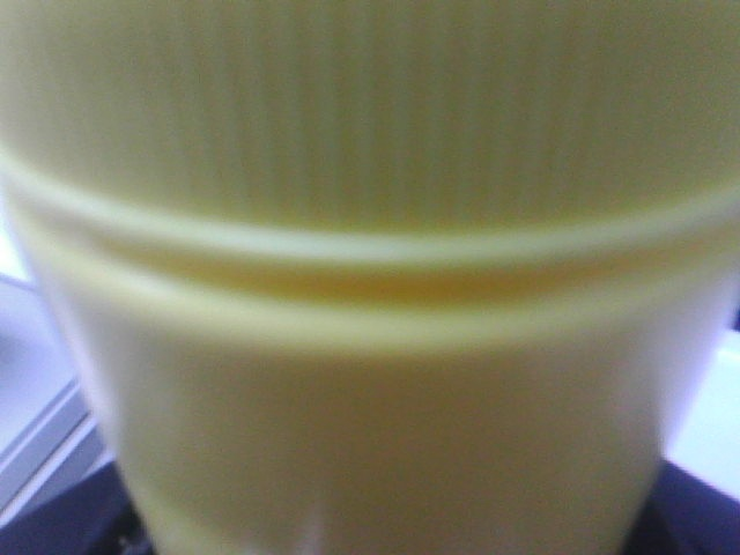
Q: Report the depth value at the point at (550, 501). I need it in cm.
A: 7.0 cm
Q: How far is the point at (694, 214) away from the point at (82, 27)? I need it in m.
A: 0.236 m
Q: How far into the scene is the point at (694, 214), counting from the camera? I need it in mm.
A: 239 mm
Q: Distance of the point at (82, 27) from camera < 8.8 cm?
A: no
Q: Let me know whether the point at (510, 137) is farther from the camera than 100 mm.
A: yes
